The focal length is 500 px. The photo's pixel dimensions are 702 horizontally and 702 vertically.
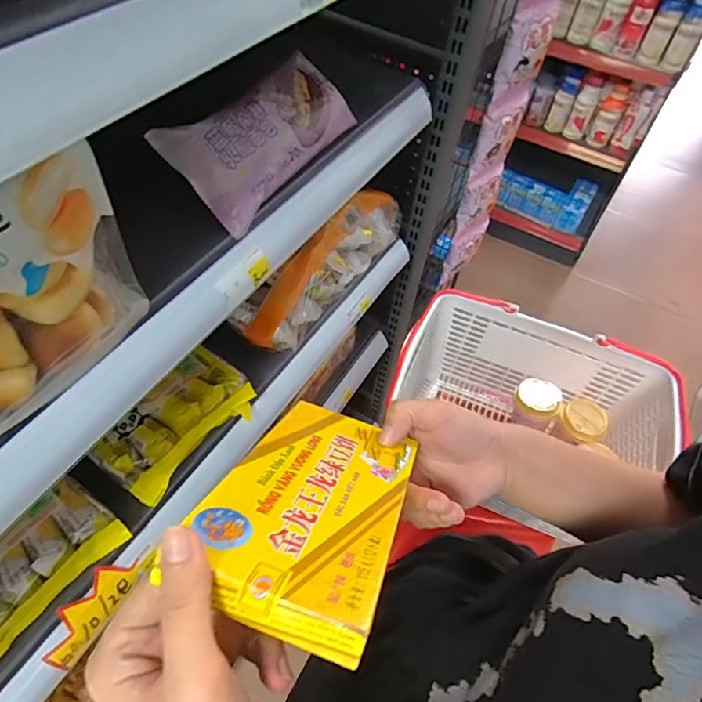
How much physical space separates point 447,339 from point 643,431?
37.0 centimetres

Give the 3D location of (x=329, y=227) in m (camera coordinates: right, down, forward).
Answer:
(-0.029, -0.165, 0.671)

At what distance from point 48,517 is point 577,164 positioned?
1833 mm

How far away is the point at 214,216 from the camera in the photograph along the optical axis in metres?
0.440

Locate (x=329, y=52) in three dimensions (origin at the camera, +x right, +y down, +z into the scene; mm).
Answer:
(-27, -370, 622)

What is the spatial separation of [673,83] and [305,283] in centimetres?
144.3

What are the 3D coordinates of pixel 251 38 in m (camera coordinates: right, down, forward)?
(-0.062, -0.193, 0.310)

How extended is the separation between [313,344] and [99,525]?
1.115 ft

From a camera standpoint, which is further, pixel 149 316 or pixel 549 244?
pixel 549 244

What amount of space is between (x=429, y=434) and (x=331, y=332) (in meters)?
0.422

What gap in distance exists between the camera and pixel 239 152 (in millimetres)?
433

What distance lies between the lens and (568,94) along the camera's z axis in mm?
1557

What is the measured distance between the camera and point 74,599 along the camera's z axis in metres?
0.484

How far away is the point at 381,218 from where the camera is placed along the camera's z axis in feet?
2.482

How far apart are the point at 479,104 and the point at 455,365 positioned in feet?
1.547

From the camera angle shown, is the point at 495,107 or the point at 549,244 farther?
the point at 549,244

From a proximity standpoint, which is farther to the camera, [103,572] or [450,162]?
[450,162]

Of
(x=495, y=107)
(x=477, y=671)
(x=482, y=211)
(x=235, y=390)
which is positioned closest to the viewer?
(x=477, y=671)

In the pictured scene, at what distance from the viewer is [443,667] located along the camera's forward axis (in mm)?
304

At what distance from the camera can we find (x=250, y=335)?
621 millimetres

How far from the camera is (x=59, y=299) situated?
0.304 meters

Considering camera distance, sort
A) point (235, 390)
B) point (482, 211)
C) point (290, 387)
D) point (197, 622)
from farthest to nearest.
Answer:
point (482, 211) → point (290, 387) → point (235, 390) → point (197, 622)

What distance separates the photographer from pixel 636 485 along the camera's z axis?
1.139ft
